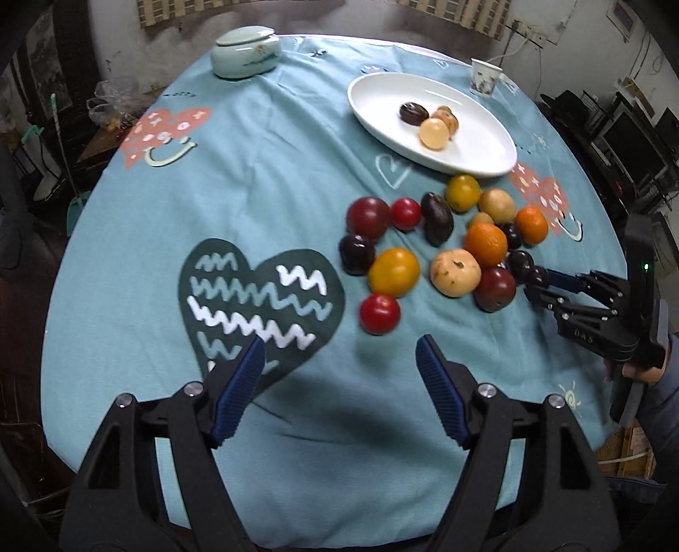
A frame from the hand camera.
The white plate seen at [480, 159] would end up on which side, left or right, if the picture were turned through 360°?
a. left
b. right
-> b
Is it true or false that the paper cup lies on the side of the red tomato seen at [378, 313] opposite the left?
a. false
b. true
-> b
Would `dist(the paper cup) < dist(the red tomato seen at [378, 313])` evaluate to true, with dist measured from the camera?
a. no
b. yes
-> a
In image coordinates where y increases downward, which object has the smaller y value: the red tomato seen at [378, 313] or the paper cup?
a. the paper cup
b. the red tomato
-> a
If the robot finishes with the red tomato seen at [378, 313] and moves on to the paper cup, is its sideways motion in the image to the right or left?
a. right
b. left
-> a
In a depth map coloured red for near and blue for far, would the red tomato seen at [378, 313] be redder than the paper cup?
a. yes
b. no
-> a
